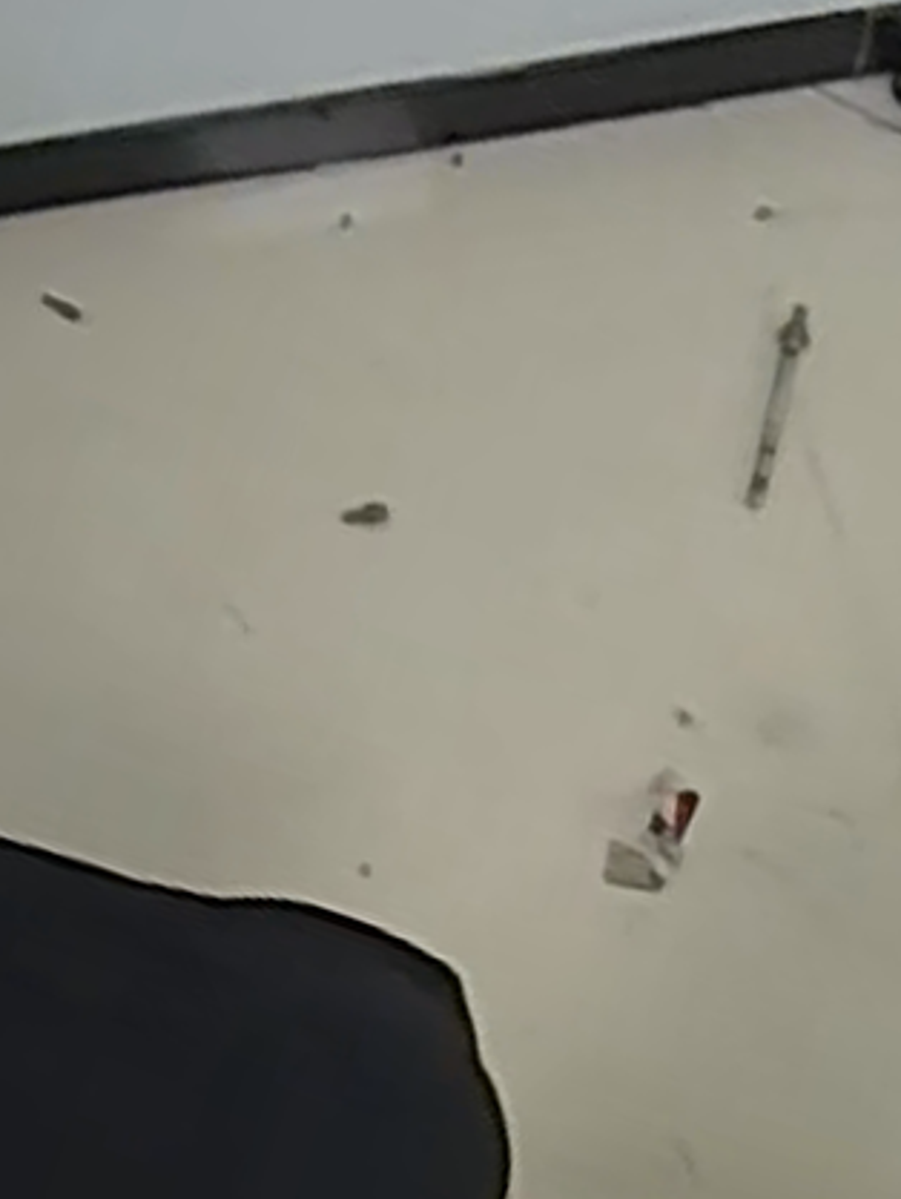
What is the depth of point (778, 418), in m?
1.054
